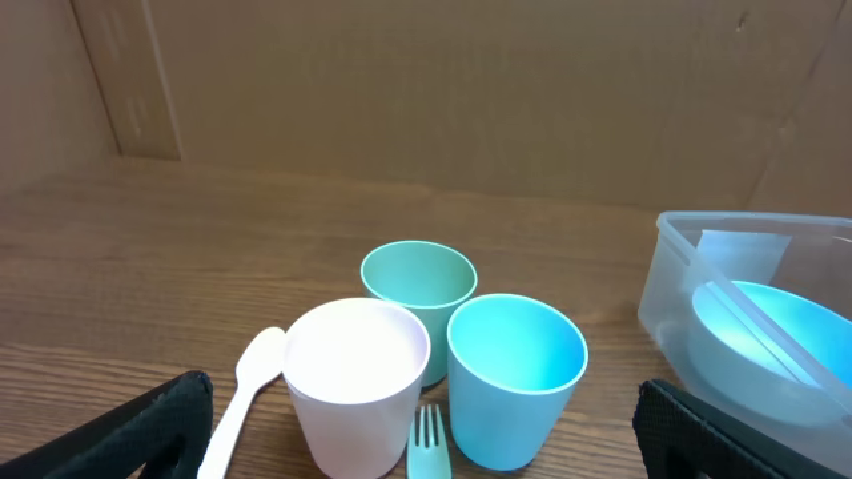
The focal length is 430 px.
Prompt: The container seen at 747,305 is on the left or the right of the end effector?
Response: right

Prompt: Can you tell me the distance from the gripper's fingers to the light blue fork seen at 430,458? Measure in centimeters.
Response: Looks like 18.7 centimeters.

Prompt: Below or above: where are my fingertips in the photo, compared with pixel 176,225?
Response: The fingertips appear below pixel 176,225 in the photo.

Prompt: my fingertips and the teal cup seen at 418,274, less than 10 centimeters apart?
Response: Nope.

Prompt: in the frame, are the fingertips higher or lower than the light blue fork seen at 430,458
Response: The fingertips are higher in the frame.

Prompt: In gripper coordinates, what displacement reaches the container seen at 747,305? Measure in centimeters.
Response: Go 19.2 centimeters right, 7.5 centimeters down and 14.3 centimeters forward.

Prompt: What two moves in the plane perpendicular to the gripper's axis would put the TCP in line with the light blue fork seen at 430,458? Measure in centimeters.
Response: It's 0.2 centimeters right and 15.6 centimeters down.

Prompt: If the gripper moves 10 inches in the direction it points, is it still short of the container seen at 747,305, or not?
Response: Nope.

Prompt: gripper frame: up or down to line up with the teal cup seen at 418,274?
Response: To aim directly at the teal cup seen at 418,274, the end effector must shift, in its own frame, down.

